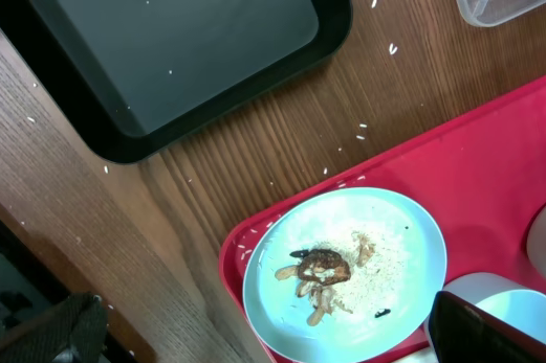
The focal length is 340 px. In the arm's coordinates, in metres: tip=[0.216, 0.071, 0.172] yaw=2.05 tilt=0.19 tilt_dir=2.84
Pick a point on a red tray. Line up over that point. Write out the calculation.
Red tray: pixel (487, 166)
Going straight down, the gripper lands at: (236, 156)
Gap right in the image ~ 0.223 m
Gap up in the image ~ -0.012 m
Image right, in the arm's axes = (cos(yaw), sin(yaw)) = (cos(2.05), sin(2.05)) = (-0.461, 0.887)
Image up, in the arm's axes = (-sin(yaw), cos(yaw)) = (-0.887, -0.461)
Move = gap right * image right + gap up * image up = 0.223 * (-0.461, 0.887) + (-0.012) * (-0.887, -0.461) = (-0.092, 0.203) m
Target = tip + move = (0.216, 0.071) + (-0.092, 0.203) = (0.124, 0.274) m
Length of the move = sqrt((-0.092)**2 + 0.203**2) = 0.223 m
Lined up before moving (within 0.02 m)? 0.223 >= 0.02, so no
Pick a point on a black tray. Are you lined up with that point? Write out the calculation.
Black tray: pixel (128, 132)
Going straight down, the gripper lands at: (236, 156)
Gap right in the image ~ -0.080 m
Gap up in the image ~ 0.021 m
Image right, in the arm's axes = (cos(yaw), sin(yaw)) = (cos(2.05), sin(2.05)) = (-0.461, 0.887)
Image up, in the arm's axes = (-sin(yaw), cos(yaw)) = (-0.887, -0.461)
Move = gap right * image right + gap up * image up = -0.080 * (-0.461, 0.887) + 0.021 * (-0.887, -0.461) = (0.018, -0.081) m
Target = tip + move = (0.216, 0.071) + (0.018, -0.081) = (0.234, -0.010) m
Length of the move = sqrt(0.018**2 + (-0.081)**2) = 0.083 m
Lined up (within 0.02 m)? 0.083 >= 0.02, so no
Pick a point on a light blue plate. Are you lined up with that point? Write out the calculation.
Light blue plate: pixel (331, 344)
Going straight down, the gripper lands at: (236, 156)
Gap right in the image ~ 0.089 m
Gap up in the image ~ -0.188 m
Image right, in the arm's axes = (cos(yaw), sin(yaw)) = (cos(2.05), sin(2.05)) = (-0.461, 0.887)
Image up, in the arm's axes = (-sin(yaw), cos(yaw)) = (-0.887, -0.461)
Move = gap right * image right + gap up * image up = 0.089 * (-0.461, 0.887) + (-0.188) * (-0.887, -0.461) = (0.126, 0.166) m
Target = tip + move = (0.216, 0.071) + (0.126, 0.166) = (0.342, 0.237) m
Length of the move = sqrt(0.126**2 + 0.166**2) = 0.208 m
Lined up (within 0.02 m)? 0.208 >= 0.02, so no
